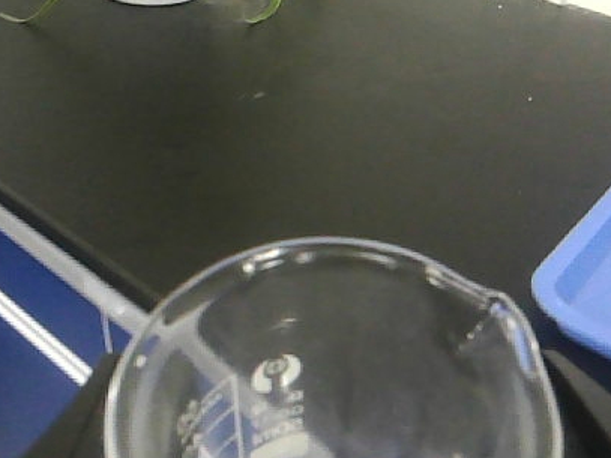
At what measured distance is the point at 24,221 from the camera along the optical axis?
1.896 feet

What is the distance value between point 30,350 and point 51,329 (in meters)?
0.09

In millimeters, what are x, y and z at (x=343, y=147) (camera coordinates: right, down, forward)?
(33, -72, 653)

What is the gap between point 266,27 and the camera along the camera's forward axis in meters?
0.86

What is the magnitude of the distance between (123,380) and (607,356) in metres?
0.41

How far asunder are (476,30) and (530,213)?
37.7cm

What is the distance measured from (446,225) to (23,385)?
1.863 ft

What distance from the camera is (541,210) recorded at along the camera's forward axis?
587 mm

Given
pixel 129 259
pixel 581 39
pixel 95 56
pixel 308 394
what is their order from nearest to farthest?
1. pixel 308 394
2. pixel 129 259
3. pixel 95 56
4. pixel 581 39

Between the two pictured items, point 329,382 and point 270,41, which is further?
point 270,41

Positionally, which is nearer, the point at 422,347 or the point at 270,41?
the point at 422,347

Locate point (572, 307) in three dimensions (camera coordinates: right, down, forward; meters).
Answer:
(0.166, 0.048, 0.459)

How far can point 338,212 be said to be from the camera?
0.57m

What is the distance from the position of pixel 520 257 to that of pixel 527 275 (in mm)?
19

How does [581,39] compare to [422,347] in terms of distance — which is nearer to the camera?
[422,347]

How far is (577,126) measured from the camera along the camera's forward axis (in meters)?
0.70

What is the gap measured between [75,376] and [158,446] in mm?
699

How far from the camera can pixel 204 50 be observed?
80.2cm

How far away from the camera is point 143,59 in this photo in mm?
778

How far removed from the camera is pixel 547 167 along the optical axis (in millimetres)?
640

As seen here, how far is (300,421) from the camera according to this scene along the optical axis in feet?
0.40

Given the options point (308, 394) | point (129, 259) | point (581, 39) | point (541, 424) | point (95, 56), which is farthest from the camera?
point (581, 39)

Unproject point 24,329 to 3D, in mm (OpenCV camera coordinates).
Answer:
(-294, 105, 797)
